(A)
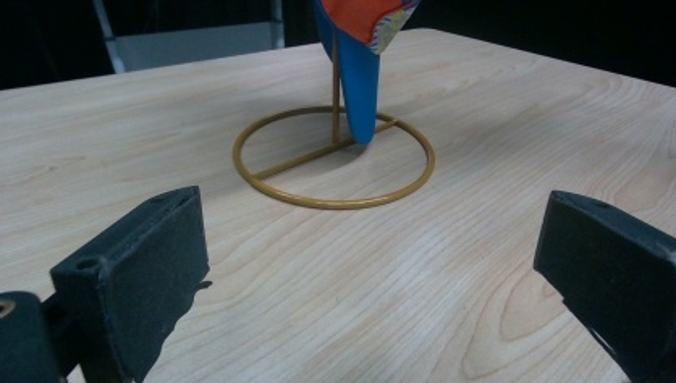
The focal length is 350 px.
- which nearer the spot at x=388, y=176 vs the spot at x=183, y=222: The spot at x=183, y=222
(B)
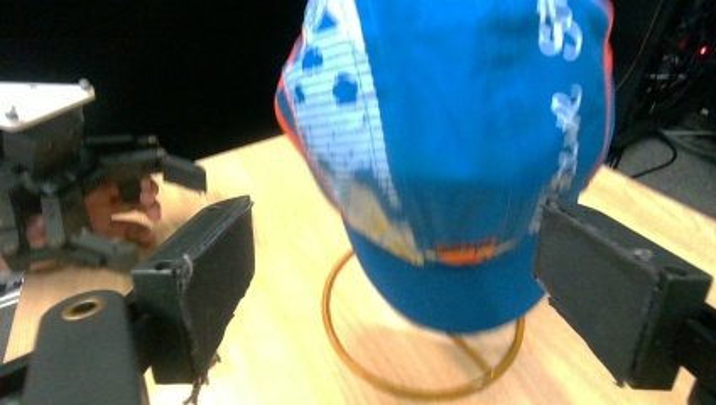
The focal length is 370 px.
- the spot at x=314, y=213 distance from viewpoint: 39.4 cm
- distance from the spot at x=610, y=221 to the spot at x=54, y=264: 44.5 cm
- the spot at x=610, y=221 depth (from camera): 8.0 cm
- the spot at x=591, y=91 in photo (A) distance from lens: 43.3 cm
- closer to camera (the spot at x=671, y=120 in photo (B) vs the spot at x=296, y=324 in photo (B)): The spot at x=296, y=324 in photo (B)
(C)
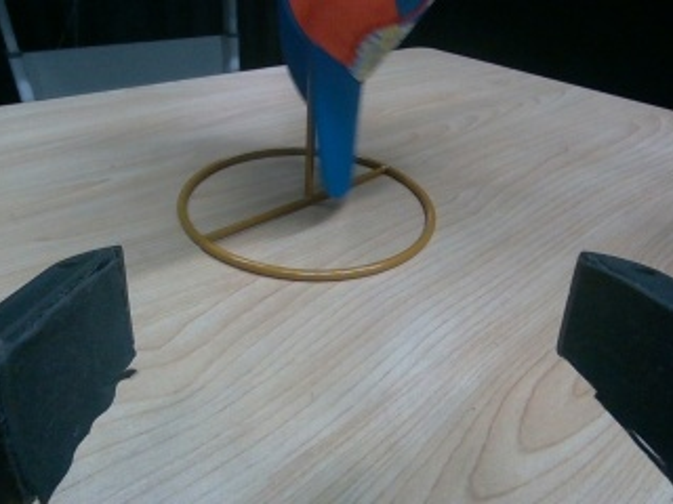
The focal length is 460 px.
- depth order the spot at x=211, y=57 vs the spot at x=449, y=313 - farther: The spot at x=211, y=57
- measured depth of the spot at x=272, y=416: 16.3 cm
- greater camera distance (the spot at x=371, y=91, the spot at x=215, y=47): The spot at x=215, y=47
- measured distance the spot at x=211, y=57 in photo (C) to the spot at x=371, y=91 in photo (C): 146.9 cm
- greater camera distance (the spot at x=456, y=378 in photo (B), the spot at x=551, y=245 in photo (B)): The spot at x=456, y=378 in photo (B)
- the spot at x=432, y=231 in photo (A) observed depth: 21.0 cm
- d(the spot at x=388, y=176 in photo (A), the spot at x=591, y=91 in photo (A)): 34.8 cm
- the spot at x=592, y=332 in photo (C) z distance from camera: 8.6 cm
